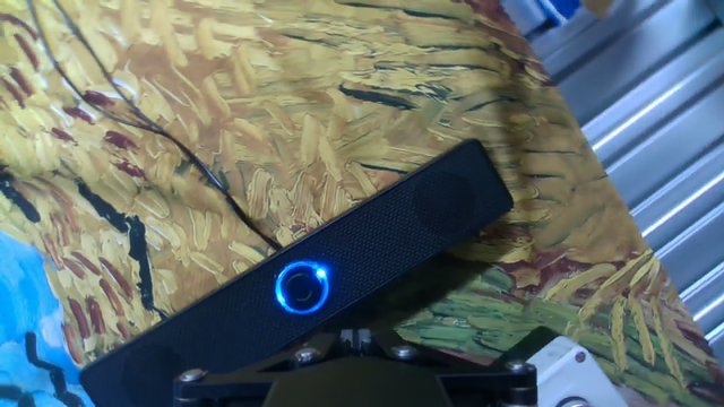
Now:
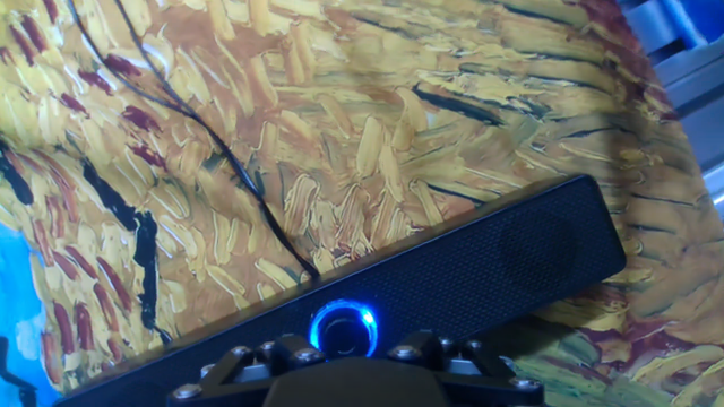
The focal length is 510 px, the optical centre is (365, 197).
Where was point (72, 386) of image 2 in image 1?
[92, 360]
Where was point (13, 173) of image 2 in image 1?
[20, 198]
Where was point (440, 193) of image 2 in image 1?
[371, 170]
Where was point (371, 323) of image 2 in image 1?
[322, 276]
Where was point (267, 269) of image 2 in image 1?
[239, 249]
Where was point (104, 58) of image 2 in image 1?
[83, 94]
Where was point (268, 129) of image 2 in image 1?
[225, 135]
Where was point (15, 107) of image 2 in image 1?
[15, 144]
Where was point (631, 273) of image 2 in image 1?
[532, 213]
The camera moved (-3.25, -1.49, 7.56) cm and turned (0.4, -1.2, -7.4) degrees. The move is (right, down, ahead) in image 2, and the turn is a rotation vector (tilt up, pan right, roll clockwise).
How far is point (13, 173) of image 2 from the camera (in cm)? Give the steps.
In image 1: (20, 198)
Lens distortion: small
Without the rotation = (20, 198) rotated by (-0.4, 1.2, 7.4) degrees = (38, 158)
Shift in x = 38 − 13 = 25 px
Pixels from centre = 38 − 365 = -327 px
Depth = (focal length × move right − pixels from centre × move ahead) ÷ shift = (510 × (-3.25) − (-327) × 7.56) ÷ 25 = (-1657.5 − (-2472.12)) ÷ 25 = 814.62 ÷ 25 = 32.6 cm
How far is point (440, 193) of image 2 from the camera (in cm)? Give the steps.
In image 1: (371, 170)
Lens distortion: small
Without the rotation = (371, 170) rotated by (-0.4, 1.2, 7.4) degrees = (385, 175)
Shift in x = 385 − 440 = -55 px
Pixels from centre = 385 − 365 = 20 px
Depth = (focal length × move right − pixels from centre × move ahead) ÷ shift = (510 × (-3.25) − 20 × 7.56) ÷ (-55) = (-1657.5 − 151.2) ÷ (-55) = -1808.7 ÷ (-55) = 32.9 cm
